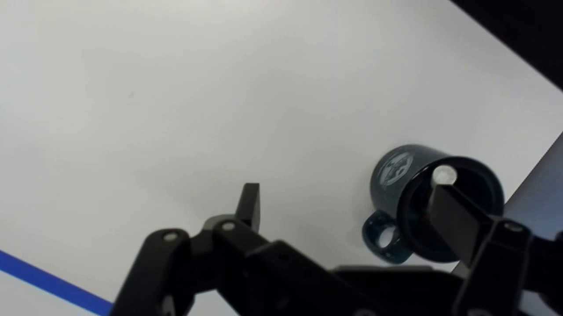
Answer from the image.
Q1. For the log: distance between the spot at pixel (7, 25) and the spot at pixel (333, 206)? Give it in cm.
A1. 37.8 cm

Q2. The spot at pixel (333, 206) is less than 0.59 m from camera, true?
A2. Yes

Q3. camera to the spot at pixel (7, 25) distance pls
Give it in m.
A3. 0.309 m

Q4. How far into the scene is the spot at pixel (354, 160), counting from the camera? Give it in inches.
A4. 14.5 in

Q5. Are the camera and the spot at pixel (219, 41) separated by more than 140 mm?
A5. Yes

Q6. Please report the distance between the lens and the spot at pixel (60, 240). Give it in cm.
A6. 35.1 cm

